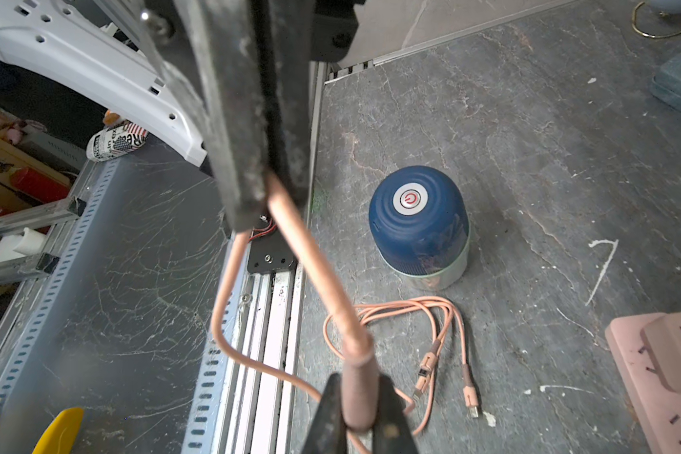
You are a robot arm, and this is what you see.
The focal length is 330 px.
I need the distance from the fingertips to the plug at 360,365.
Answer:
It measures 1.3 inches.
